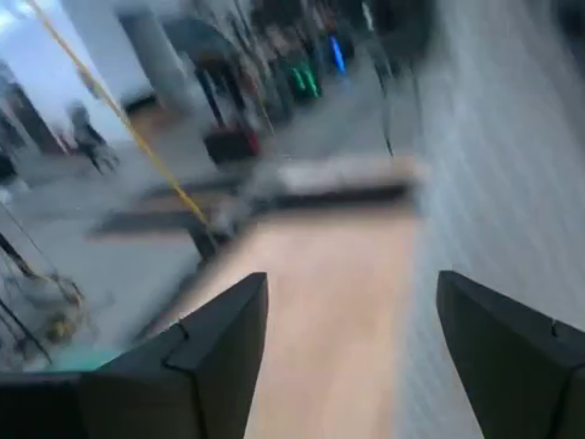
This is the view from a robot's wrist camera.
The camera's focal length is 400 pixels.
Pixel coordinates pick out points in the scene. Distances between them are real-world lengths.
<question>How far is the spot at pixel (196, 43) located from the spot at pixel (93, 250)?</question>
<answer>Around 2.15 m</answer>
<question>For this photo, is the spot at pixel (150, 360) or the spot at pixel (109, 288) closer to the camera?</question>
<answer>The spot at pixel (150, 360)</answer>
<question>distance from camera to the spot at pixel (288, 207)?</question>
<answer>Around 0.65 m</answer>
